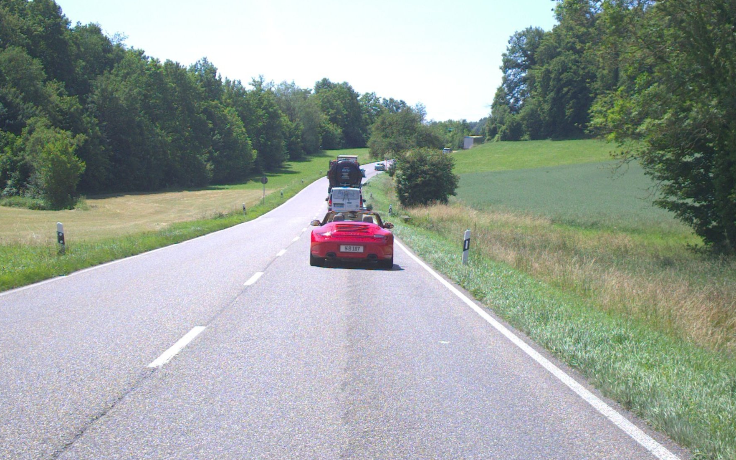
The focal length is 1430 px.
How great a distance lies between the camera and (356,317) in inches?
737

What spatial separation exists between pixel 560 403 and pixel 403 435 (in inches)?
87.6

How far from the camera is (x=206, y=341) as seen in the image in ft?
49.6

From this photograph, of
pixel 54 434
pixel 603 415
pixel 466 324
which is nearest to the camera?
pixel 54 434

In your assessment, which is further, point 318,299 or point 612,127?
point 612,127

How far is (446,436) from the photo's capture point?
931cm

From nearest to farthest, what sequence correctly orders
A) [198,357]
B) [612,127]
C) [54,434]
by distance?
[54,434] < [198,357] < [612,127]

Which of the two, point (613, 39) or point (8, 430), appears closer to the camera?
point (8, 430)

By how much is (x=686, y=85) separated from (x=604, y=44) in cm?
576

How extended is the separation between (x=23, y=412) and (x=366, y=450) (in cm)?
265

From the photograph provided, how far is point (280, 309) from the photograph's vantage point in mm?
19497

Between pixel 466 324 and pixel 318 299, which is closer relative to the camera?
pixel 466 324

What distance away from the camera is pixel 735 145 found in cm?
6198

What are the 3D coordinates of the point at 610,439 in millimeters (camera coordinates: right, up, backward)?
(1602, -1372, -9426)

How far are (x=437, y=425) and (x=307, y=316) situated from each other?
8.88m

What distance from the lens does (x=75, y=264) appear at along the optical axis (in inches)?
1109

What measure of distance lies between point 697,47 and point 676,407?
53924 mm

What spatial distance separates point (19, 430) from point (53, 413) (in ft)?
2.53

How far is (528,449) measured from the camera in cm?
893

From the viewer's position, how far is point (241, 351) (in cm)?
1418

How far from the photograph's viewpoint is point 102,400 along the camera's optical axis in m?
10.6

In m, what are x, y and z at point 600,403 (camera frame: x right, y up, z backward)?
(1.82, -1.35, -11.19)

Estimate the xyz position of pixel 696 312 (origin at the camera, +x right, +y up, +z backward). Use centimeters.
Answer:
(554, -138, -2411)
